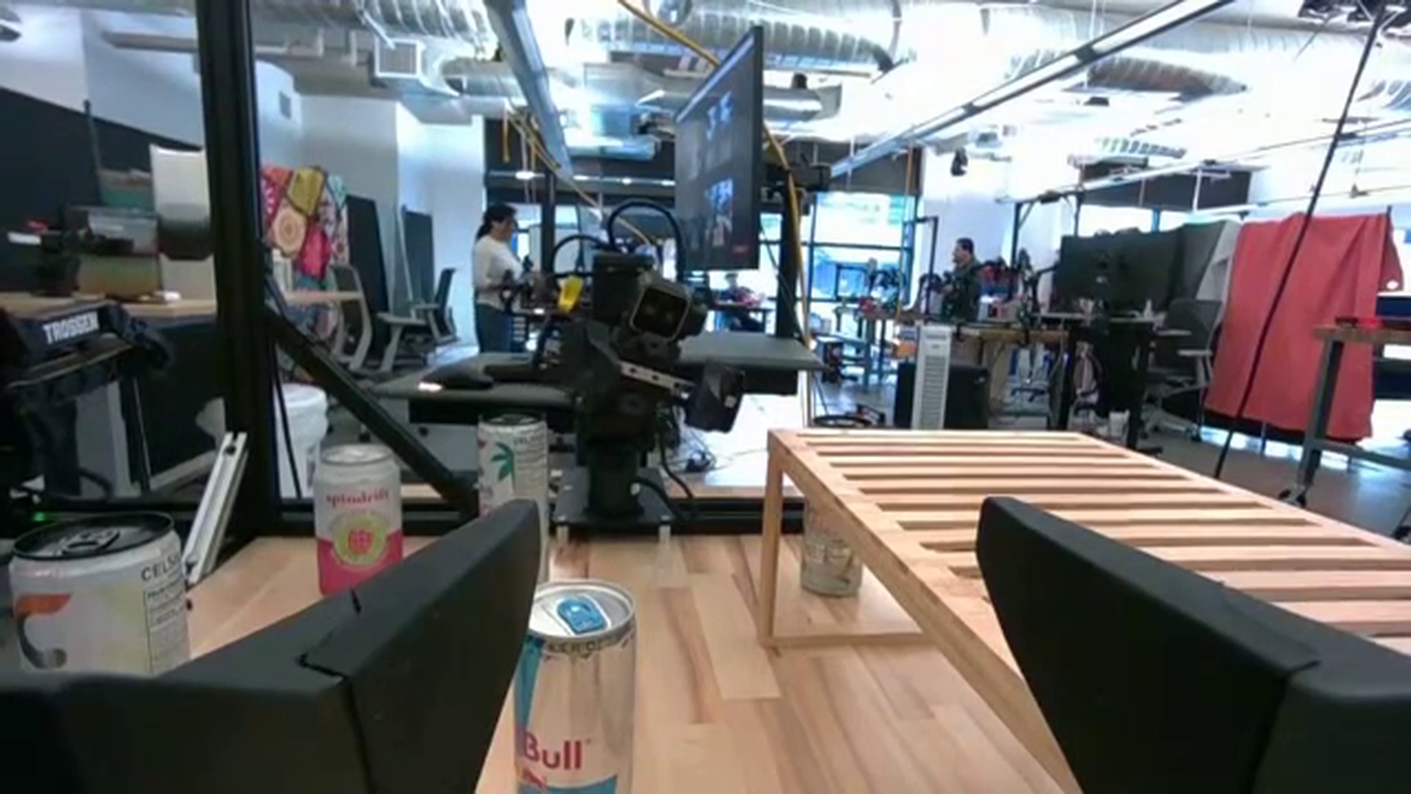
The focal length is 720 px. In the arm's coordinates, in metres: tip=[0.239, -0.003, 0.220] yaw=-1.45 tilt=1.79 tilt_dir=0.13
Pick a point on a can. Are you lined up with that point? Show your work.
Can: at (95, 565)
Where the gripper would land if it went straight down: below the picture
Gap right in the picture ≈ -0.257 m
Gap up in the picture ≈ 0.176 m
Picture right, in the arm's axes = (cos(yaw), sin(yaw)) = (cos(-1.45), sin(-1.45)) = (0.121, -0.993)
Picture up, in the arm's axes = (-sin(yaw), cos(yaw)) = (0.993, 0.121)
Move = gap right × picture right + gap up × picture up = -0.257 × (0.121, -0.993) + 0.176 × (0.993, 0.121) = (0.144, 0.276) m
Target = tip + move = (0.239, -0.003) + (0.144, 0.276) = (0.383, 0.273) m
Distance to move = √(0.144² + 0.276²) = 0.311 m
Lined up (within 0.02 m)? 0.311 ≥ 0.02, so no
